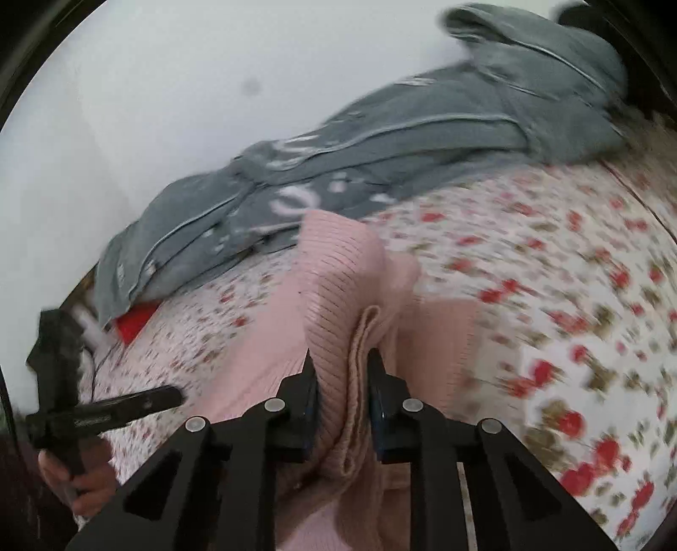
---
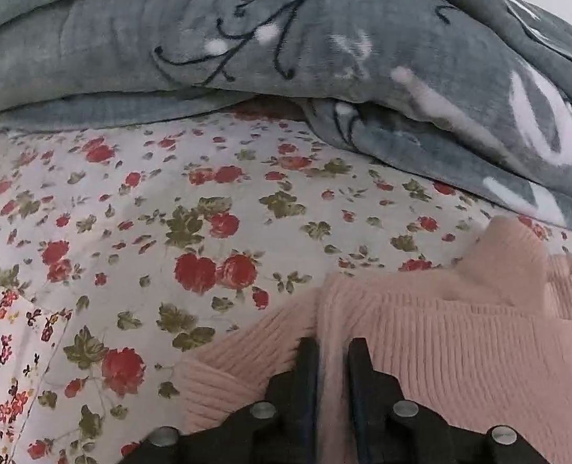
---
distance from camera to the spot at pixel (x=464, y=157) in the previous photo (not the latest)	38 centimetres
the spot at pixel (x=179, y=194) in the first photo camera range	62 centimetres
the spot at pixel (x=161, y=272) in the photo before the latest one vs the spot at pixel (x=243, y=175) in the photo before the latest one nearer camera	the spot at pixel (x=243, y=175) in the photo before the latest one
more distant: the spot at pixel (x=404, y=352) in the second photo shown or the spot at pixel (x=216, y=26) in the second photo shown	the spot at pixel (x=216, y=26) in the second photo shown
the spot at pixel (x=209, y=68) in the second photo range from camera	20 centimetres
